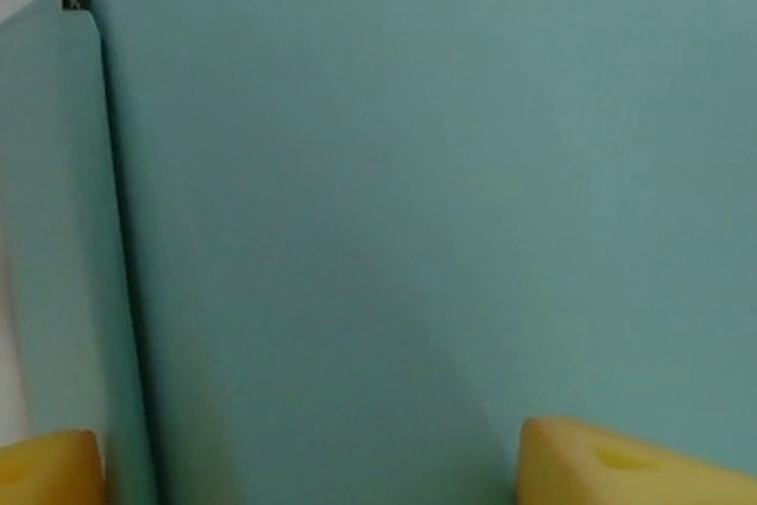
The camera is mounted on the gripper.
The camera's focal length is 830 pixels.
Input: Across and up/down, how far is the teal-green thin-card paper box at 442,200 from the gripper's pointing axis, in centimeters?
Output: 1.8 cm right; 2.3 cm up.
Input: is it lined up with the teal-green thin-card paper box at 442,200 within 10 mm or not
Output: No.
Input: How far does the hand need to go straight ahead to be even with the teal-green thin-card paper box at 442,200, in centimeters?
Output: 2.1 cm.
